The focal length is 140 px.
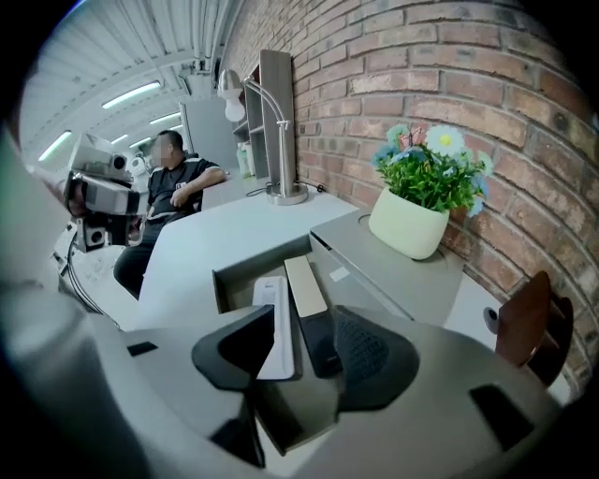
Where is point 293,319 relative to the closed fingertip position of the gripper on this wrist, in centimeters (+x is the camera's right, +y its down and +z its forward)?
(-0.6, 5.3, 6.6)

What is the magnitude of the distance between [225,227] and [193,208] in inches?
26.01

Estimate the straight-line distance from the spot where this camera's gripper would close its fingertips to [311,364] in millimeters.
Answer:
92

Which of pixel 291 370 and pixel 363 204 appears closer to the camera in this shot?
pixel 291 370

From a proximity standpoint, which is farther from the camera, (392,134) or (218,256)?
(218,256)

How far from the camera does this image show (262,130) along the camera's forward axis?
53.7cm

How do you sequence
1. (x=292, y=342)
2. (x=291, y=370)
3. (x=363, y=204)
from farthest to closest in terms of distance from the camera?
(x=363, y=204), (x=292, y=342), (x=291, y=370)

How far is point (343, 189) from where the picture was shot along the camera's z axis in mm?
455

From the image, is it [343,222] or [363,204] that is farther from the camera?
[363,204]

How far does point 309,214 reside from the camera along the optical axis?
0.40 meters

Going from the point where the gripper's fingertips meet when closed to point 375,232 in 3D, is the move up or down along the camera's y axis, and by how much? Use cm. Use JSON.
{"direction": "up", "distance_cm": 6.5}

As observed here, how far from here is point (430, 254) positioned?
6.80 inches

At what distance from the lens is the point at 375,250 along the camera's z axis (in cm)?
20.7

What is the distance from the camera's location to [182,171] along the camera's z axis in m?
0.74

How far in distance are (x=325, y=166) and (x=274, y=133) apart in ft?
0.85

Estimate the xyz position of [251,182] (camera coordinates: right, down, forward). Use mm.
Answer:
(-290, -314, 732)

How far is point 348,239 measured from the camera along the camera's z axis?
22.8cm

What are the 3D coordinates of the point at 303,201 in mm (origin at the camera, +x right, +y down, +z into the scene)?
(1, -126, 466)

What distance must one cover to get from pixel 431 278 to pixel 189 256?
455 mm

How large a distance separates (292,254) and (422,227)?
21.1 centimetres

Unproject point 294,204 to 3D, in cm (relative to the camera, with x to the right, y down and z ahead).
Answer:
(-3.0, -11.3, 45.0)

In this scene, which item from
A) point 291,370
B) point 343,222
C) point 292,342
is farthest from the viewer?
point 343,222

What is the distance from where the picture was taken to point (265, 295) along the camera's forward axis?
178 mm

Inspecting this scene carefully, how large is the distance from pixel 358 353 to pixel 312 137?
24.12 inches

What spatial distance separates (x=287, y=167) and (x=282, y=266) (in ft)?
1.10

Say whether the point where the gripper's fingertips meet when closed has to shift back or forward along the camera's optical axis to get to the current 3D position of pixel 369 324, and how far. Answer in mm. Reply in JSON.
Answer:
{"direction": "back", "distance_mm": 41}

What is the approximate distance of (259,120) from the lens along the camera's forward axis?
1.993 ft
